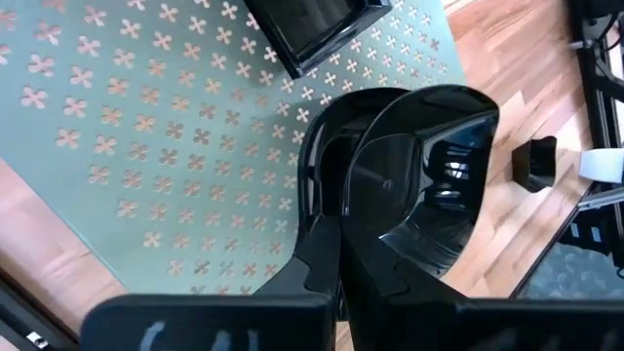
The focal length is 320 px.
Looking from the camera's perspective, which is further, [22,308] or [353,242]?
[22,308]

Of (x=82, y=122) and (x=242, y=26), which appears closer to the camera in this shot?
(x=82, y=122)

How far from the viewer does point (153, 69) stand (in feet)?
0.40

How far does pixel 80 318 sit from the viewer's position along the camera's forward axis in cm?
24.5

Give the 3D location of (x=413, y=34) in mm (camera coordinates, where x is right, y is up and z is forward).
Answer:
(60, 86, 188)

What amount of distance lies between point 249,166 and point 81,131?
2.53 inches

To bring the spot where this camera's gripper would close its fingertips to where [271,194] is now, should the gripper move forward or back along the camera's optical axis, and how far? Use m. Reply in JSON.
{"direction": "forward", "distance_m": 0.043}

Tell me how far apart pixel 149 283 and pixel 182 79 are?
0.277 feet

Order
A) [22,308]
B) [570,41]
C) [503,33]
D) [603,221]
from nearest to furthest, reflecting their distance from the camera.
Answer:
[22,308] < [503,33] < [570,41] < [603,221]

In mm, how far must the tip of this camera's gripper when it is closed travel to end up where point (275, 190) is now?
54

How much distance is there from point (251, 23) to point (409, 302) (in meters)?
0.13

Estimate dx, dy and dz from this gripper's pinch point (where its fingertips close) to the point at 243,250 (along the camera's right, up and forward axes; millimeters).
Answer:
(-43, -15, 38)

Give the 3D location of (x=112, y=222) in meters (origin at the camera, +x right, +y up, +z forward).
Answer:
(-0.077, -0.017, 0.120)

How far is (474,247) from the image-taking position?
1.632 ft

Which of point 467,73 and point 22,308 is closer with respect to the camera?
point 22,308

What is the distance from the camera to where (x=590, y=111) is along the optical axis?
0.64 metres

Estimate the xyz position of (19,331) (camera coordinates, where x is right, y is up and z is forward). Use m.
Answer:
(-0.203, -0.106, 0.217)

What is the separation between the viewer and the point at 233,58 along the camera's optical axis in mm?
138

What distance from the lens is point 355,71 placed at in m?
0.17

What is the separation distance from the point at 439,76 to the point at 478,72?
0.32m

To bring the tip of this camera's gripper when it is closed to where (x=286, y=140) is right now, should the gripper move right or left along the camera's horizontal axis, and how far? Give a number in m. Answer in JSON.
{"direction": "left", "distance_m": 0.024}

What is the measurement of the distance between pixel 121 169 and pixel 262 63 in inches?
2.93

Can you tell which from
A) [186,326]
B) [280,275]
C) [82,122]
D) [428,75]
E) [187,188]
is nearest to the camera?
[186,326]

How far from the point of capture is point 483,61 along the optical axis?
0.46 metres

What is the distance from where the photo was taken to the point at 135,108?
4.76 inches

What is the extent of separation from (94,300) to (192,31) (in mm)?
234

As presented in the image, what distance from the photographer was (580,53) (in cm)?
59.6
